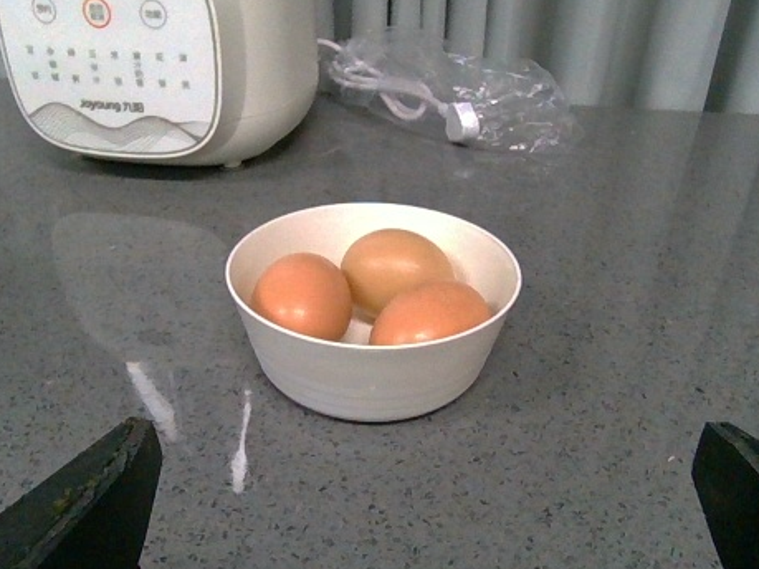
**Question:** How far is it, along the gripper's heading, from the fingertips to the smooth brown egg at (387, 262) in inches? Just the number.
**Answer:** 6.9

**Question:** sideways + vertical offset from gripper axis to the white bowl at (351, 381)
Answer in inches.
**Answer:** 0.5 to the left and 2.9 down

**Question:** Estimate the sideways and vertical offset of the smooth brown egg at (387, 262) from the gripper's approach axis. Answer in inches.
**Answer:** 0.1 to the right and 2.4 down

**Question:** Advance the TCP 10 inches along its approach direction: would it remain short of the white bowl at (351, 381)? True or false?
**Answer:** false

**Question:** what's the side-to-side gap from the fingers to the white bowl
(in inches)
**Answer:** 0.5 to the left

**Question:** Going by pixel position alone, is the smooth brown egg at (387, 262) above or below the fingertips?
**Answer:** above

